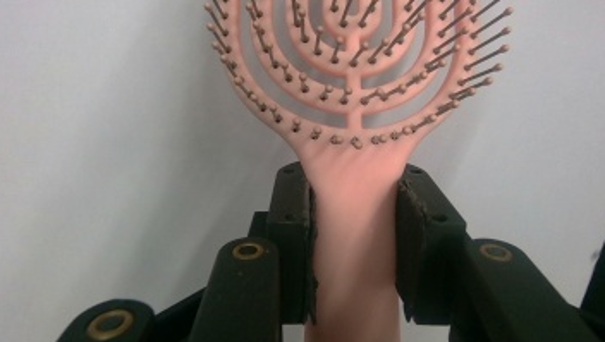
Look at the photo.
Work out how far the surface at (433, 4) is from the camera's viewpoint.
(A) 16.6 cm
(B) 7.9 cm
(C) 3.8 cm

(B) 7.9 cm

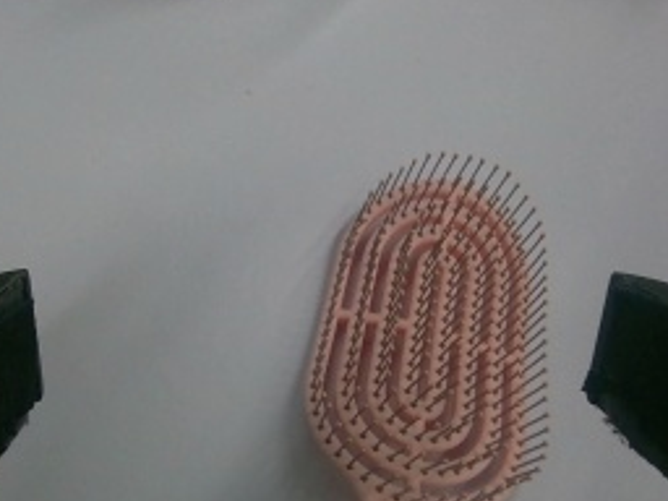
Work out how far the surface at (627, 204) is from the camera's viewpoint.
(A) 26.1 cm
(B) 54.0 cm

(A) 26.1 cm

